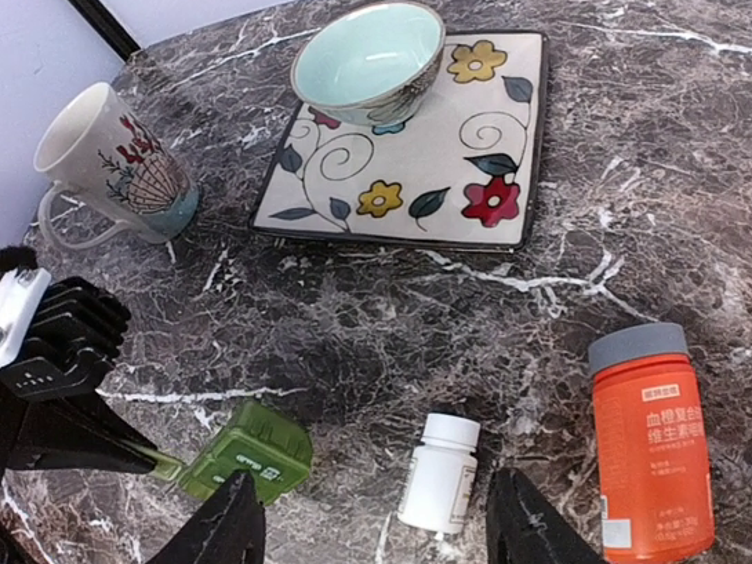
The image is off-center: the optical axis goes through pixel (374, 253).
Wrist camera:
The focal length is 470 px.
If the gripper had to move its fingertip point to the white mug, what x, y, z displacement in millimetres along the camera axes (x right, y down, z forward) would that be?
-208, -126, 220

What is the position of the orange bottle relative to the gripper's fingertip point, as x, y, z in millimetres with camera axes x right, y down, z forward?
117, 58, 55

